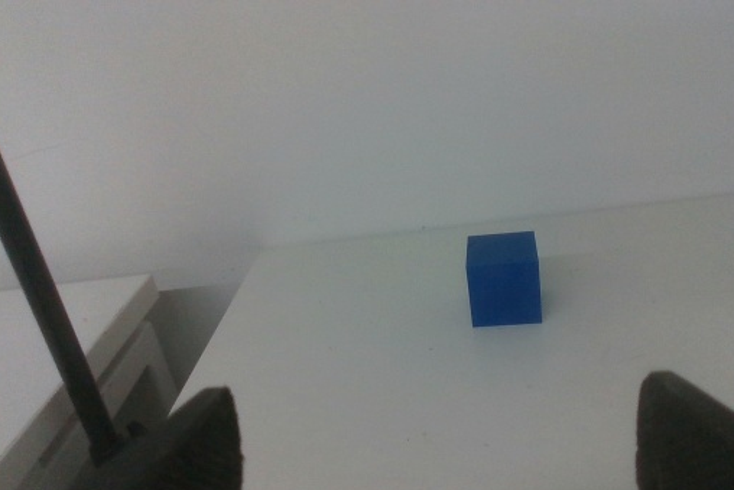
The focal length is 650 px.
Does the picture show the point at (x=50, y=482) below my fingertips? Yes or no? yes
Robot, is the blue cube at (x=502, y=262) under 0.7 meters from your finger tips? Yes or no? yes
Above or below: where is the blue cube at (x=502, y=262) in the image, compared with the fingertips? above
